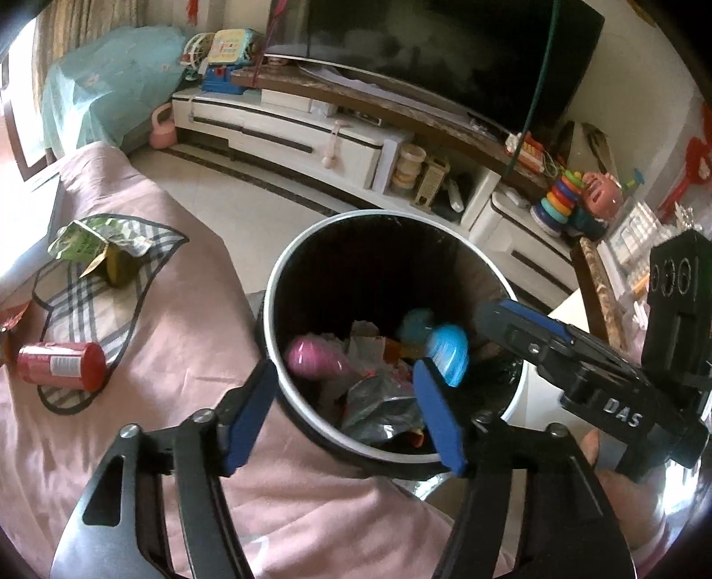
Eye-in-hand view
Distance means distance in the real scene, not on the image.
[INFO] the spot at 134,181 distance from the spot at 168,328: 265 millimeters.
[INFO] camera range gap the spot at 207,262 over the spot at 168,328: 53 millimeters.
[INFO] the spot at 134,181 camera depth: 271 millimeters.
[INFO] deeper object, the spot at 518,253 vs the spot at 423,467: The spot at 518,253.
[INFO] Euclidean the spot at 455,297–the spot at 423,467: 176 millimeters.
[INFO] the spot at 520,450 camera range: 59 millimeters.
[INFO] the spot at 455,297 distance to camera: 264 millimeters.
